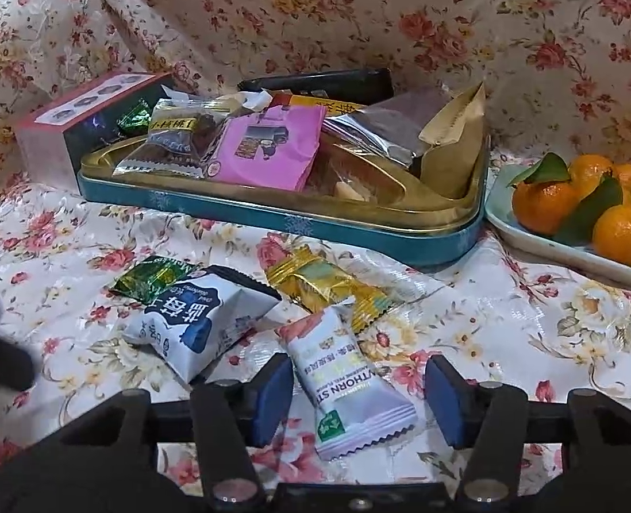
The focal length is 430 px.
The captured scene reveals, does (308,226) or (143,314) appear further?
(308,226)

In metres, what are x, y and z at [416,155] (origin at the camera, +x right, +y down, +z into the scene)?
(0.061, -0.063, 0.254)

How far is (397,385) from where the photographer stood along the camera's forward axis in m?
0.157

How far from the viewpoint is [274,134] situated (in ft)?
0.855

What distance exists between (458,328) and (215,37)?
390 mm

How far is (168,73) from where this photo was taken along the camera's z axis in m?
0.381

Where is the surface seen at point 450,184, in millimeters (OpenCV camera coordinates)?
(75, -41, 232)

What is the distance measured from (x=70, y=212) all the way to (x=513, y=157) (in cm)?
35.8

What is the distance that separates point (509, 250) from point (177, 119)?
0.221m

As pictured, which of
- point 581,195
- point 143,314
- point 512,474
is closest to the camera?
point 512,474

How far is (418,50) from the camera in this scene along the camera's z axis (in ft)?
1.039

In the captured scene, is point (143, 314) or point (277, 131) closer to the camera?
point (143, 314)

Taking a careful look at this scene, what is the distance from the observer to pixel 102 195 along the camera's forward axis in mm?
279

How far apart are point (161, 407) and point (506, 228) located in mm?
191

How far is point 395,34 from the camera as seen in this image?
1.025ft

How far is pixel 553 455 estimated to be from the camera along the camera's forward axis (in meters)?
0.119

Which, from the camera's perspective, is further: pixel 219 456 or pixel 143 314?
pixel 143 314

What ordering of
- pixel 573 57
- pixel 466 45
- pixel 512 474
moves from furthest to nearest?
pixel 466 45 > pixel 573 57 > pixel 512 474

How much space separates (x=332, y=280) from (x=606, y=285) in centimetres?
14.1

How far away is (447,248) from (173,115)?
0.203m

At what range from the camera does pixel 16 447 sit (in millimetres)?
131

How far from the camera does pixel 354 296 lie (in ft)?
0.610

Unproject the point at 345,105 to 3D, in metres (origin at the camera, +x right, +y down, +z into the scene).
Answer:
(0.020, -0.112, 0.307)
